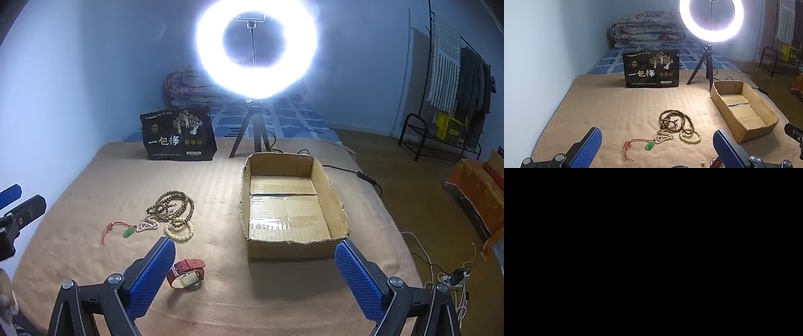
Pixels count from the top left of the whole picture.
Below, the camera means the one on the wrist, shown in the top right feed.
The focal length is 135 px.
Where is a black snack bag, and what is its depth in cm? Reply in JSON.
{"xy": [651, 69], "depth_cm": 56.8}
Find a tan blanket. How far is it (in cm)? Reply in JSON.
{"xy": [622, 110], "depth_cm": 46.0}
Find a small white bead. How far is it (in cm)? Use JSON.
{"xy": [703, 162], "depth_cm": 28.7}
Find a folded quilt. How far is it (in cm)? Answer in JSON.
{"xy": [646, 29], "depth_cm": 114.7}
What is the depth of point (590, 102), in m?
0.495
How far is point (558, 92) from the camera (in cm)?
48.5
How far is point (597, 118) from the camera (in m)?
0.424
